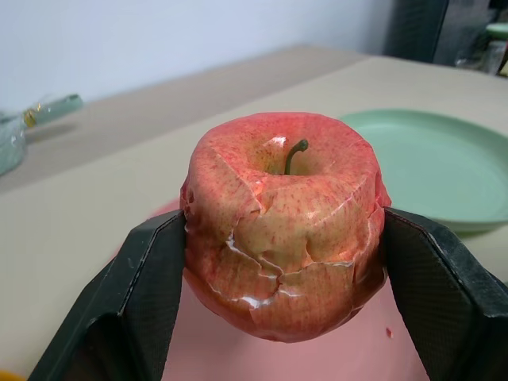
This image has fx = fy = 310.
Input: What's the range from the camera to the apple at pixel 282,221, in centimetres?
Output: ~7.5 centimetres
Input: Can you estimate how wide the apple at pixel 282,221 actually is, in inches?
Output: ~2.2 inches
